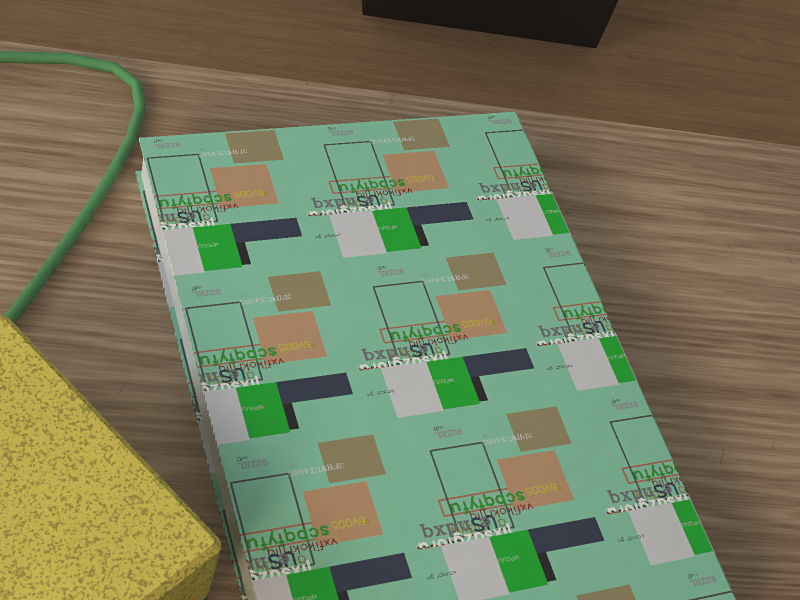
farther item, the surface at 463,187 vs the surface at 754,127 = The surface at 754,127
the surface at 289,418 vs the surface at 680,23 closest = The surface at 289,418
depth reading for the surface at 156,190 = 16.8 inches
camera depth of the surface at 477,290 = 17.0 inches
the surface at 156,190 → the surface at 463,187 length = 4.0 inches
